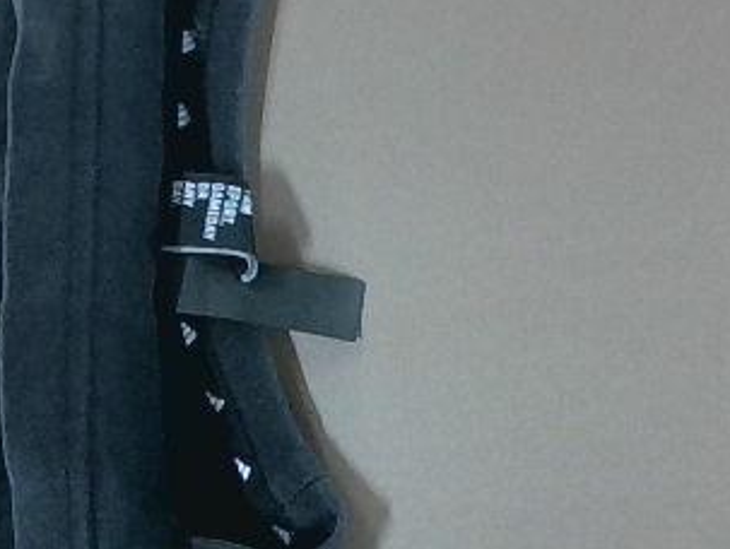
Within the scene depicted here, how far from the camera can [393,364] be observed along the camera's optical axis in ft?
0.89

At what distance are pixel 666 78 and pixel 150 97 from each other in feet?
0.42

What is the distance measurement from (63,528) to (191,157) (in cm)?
9.5

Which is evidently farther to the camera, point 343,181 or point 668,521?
point 343,181

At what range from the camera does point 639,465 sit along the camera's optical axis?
10.03 inches

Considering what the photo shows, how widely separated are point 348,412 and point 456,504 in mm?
33

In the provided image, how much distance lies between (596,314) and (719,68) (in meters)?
0.07

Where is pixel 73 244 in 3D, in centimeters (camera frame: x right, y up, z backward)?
(-7.0, 0.7, -26.6)

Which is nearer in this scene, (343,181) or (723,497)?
(723,497)

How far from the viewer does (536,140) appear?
270 mm

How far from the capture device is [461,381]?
268mm

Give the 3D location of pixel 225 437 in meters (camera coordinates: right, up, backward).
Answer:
(-0.034, -0.039, -0.274)

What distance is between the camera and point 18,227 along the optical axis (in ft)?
0.86

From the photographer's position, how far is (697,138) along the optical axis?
0.850 feet

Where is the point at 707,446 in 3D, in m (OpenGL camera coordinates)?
(0.076, -0.038, -0.251)

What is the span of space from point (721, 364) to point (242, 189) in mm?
121

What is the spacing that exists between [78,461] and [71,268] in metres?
0.04

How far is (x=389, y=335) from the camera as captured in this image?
274 mm

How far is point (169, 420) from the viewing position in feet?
0.91

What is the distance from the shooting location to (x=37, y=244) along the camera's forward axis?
0.26 metres
